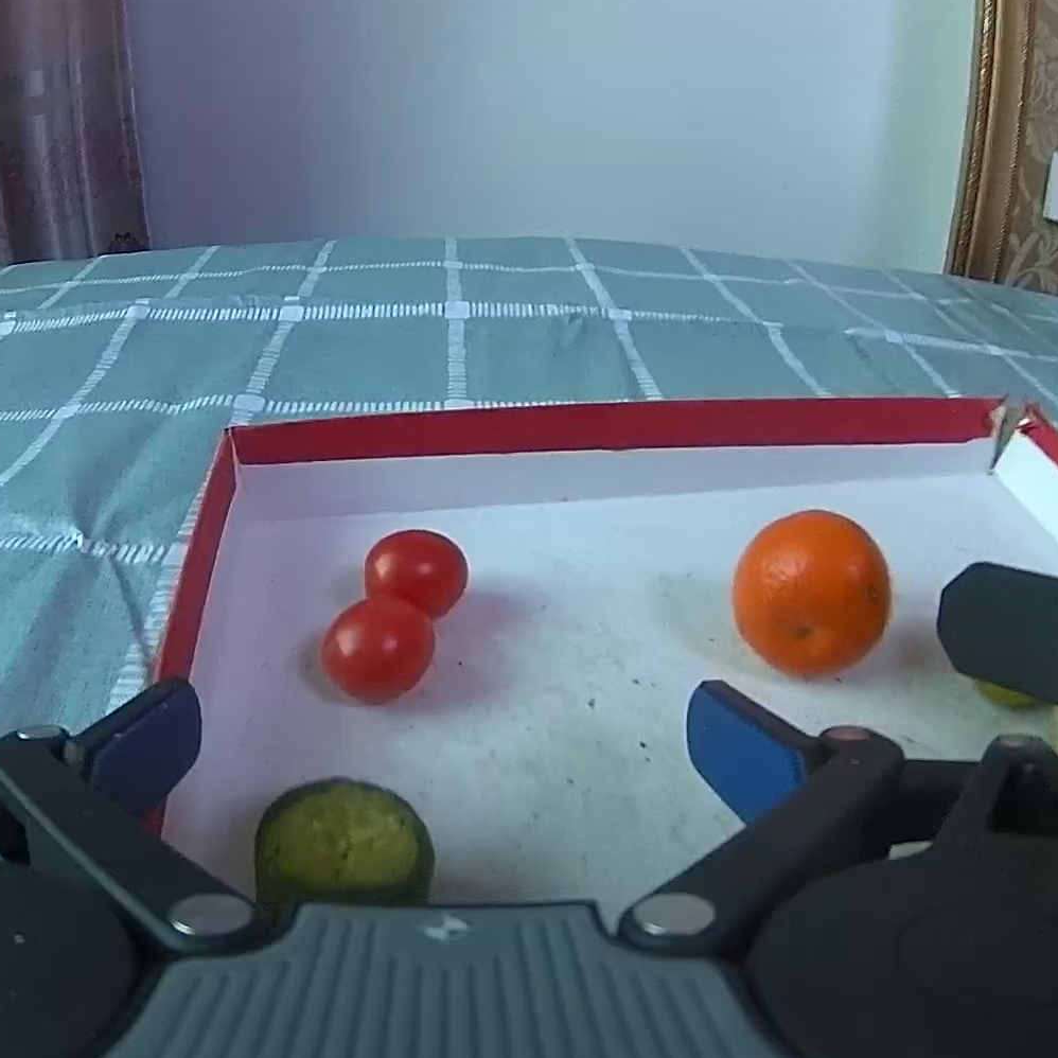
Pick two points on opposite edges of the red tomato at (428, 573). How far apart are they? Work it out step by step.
Actual size ≈ 2.7 cm
Endpoints: (370, 552), (465, 587)
Apparent size = sqrt((465 - 370)^2 + (587 - 552)^2) = 101 px
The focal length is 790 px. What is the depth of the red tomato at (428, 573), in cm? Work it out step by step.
Distance from the camera = focal length * actual size / apparent size = 790 * 2.7 / 101 = 21.1 cm
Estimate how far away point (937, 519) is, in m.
0.26
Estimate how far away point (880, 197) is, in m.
0.91
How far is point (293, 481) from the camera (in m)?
0.25
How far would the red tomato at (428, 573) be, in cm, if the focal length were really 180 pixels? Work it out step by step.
Distance from the camera = focal length * actual size / apparent size = 180 * 2.7 / 101 = 4.8 cm
